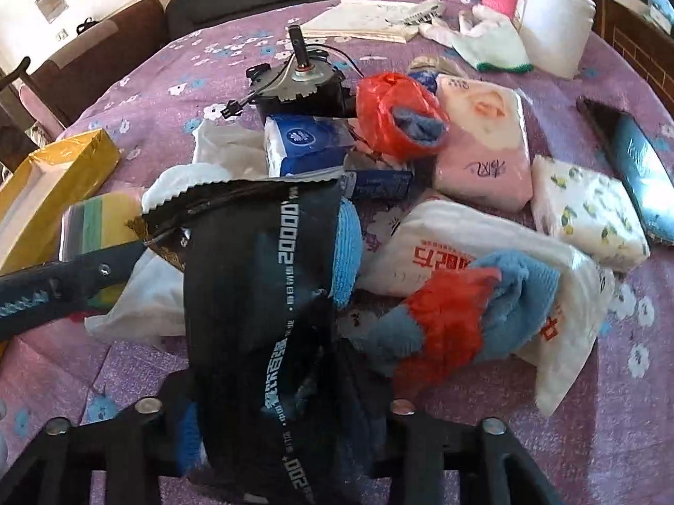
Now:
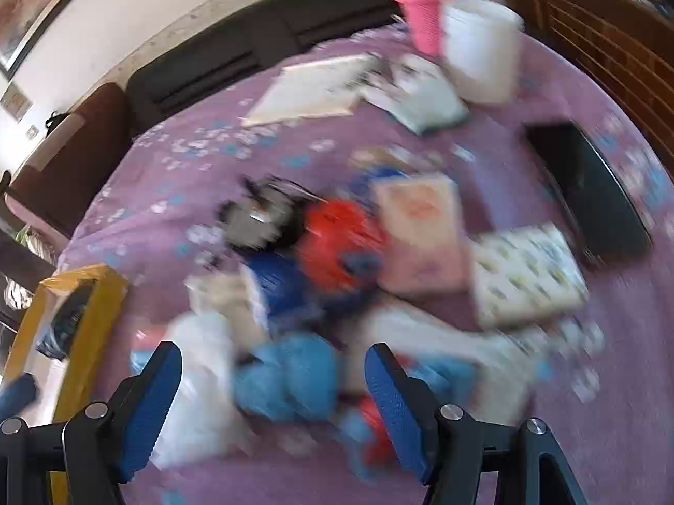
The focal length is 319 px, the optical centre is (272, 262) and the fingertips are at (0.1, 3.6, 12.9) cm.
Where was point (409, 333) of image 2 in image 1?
[472, 223]
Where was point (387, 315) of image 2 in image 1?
[443, 203]
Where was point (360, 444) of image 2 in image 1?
[398, 356]
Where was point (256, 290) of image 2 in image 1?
[279, 141]
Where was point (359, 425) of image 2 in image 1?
[402, 328]
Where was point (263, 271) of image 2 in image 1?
[294, 127]
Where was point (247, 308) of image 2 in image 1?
[261, 172]
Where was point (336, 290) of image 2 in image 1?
[379, 163]
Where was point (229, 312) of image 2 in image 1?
[238, 171]
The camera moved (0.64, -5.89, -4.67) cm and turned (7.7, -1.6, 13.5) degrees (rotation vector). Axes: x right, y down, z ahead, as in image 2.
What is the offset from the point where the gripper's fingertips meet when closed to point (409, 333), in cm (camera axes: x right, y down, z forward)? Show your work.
Same point in image 1: (472, 223)
Lens distortion: too large to triangulate
Depth ≈ 15.7 cm
Right of the camera ≈ 7.3 cm
Down from the camera ≈ 3.8 cm
From the fingertips = (right, down, depth) - fingertips = (7.3, 3.8, 15.7) - (0.1, 3.6, 12.9) = (7.2, 0.2, 2.8) cm
If I closed now, would that point be between the fingertips? no
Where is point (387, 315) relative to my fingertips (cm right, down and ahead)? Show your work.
Same point in image 1: (443, 203)
Lens distortion: too large to triangulate
Depth ≈ 17.5 cm
Right of the camera ≈ 6.7 cm
Down from the camera ≈ 3.1 cm
From the fingertips = (right, down, depth) - fingertips = (6.7, 3.1, 17.5) - (0.1, 3.6, 12.9) = (6.6, -0.5, 4.6) cm
If I closed now, would that point be between the fingertips? no
